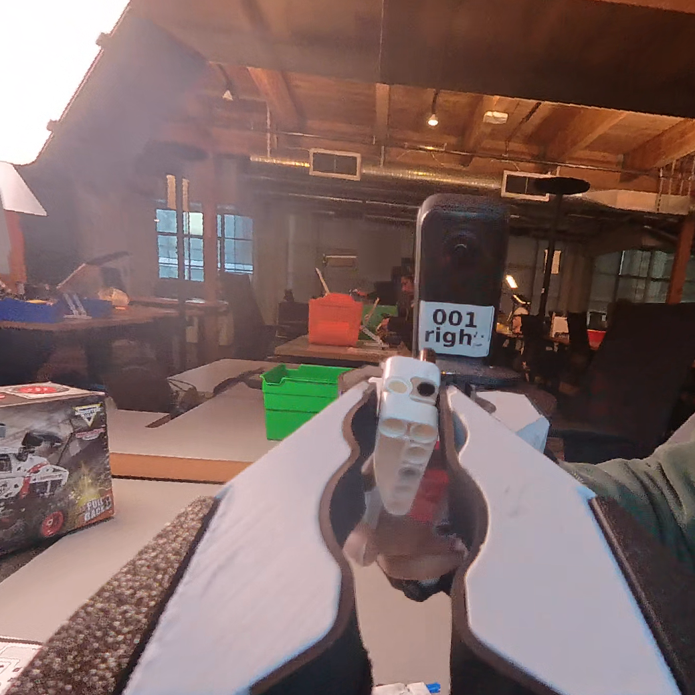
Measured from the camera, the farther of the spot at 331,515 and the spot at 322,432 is the spot at 322,432.
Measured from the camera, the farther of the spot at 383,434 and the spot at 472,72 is the spot at 472,72.
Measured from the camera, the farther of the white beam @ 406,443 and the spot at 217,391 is the spot at 217,391.
